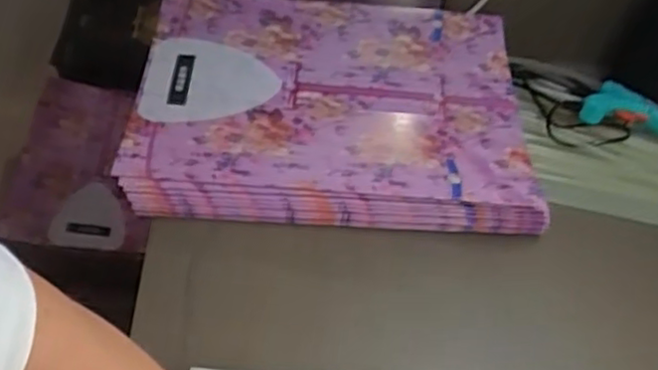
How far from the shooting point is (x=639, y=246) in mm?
685

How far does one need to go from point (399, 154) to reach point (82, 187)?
30.83 inches

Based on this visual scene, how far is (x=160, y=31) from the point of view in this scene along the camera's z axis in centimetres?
78.2

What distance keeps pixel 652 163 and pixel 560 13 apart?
20.8 cm

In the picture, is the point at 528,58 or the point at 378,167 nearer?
the point at 378,167

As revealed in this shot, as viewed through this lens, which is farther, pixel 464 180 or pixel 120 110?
pixel 120 110

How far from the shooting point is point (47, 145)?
4.427ft

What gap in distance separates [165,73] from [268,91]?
0.12 m

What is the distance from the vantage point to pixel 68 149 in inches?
52.95

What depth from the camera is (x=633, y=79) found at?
846 mm

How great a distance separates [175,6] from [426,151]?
1.168ft

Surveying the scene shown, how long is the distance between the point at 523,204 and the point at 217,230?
0.28 meters

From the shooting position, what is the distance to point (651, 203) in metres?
0.74

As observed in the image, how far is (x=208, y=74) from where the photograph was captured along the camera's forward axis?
0.74m

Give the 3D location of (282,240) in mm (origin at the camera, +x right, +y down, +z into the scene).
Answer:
(-42, 51, 631)

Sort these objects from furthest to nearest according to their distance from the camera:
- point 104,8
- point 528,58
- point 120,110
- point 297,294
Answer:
point 104,8, point 120,110, point 528,58, point 297,294

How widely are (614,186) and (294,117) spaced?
353 millimetres

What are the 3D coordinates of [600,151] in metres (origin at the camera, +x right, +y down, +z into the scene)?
(0.300, -0.037, 0.769)

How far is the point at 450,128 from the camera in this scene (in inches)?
27.90

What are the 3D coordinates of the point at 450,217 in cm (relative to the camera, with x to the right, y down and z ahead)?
(11.4, 3.0, 65.1)

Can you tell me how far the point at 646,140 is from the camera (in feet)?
2.54

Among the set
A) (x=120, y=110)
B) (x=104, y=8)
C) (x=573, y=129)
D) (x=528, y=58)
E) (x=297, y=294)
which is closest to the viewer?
(x=297, y=294)

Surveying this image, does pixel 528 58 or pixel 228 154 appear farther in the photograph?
pixel 528 58
